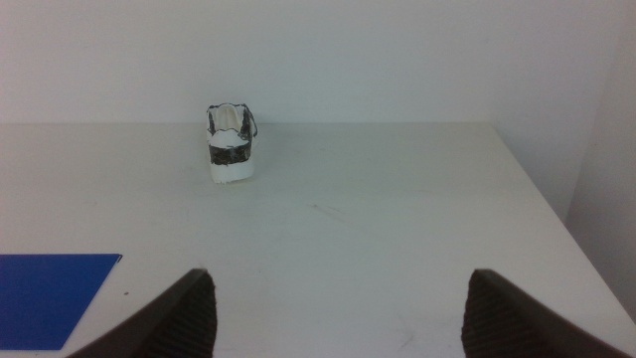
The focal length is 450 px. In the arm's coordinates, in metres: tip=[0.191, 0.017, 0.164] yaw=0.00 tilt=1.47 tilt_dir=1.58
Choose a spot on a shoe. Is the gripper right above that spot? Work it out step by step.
Shoe: at (233, 134)
Spot straight below the gripper: below the picture
Offset right in the picture ≈ -0.097 m
Offset up in the picture ≈ 0.336 m
Picture right, in the arm's axes = (cos(yaw), sin(yaw)) = (cos(0.00), sin(0.00)) = (1.000, 0.000)
Picture up, in the arm's axes = (-sin(yaw), cos(yaw)) = (0.000, 1.000)
Move = offset right × picture right + offset up × picture up = -0.097 × (1.000, 0.000) + 0.336 × (0.000, 1.000) = (-0.097, 0.336) m
New position = tip + move = (0.191, 0.017) + (-0.097, 0.336) = (0.094, 0.353) m
Distance to move = √((-0.097)² + 0.336²) = 0.350 m
Lined up (within 0.02 m)? 0.350 ≥ 0.02, so no
